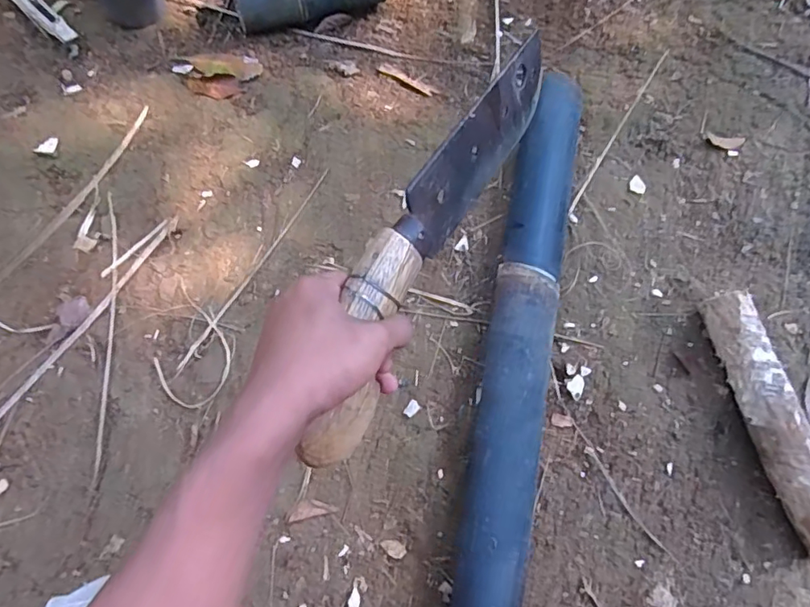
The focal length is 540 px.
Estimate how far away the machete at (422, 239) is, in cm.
40.1
